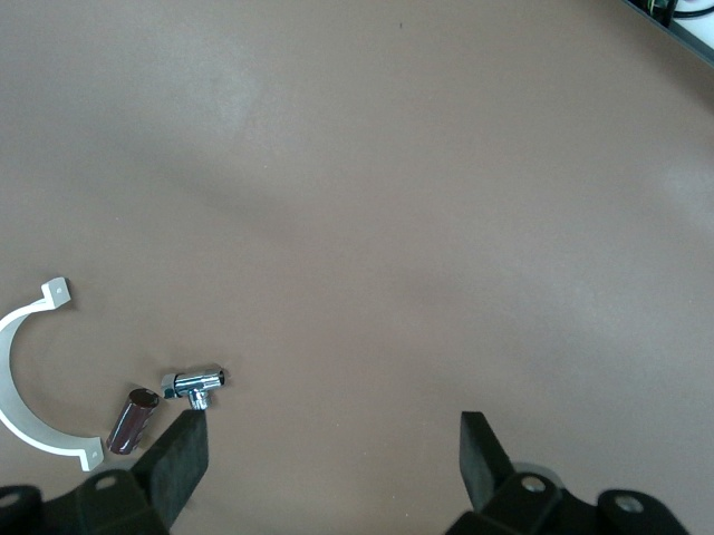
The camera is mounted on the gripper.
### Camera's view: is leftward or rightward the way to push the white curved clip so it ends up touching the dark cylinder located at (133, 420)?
rightward

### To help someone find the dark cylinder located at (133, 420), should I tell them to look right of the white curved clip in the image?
yes

